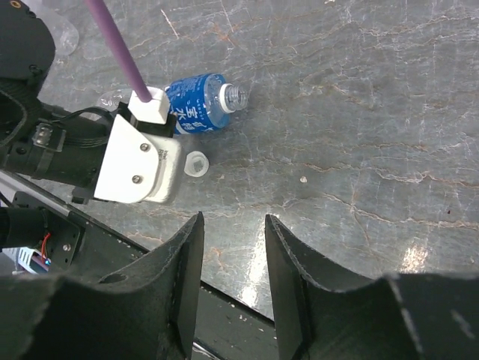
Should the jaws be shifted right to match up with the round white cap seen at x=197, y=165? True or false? False
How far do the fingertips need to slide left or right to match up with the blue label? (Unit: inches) 2 inches left
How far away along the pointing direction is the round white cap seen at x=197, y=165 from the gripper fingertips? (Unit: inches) Approx. 7 inches
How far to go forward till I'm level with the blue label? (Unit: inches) Approx. 8 inches
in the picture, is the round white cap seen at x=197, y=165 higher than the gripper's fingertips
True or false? True
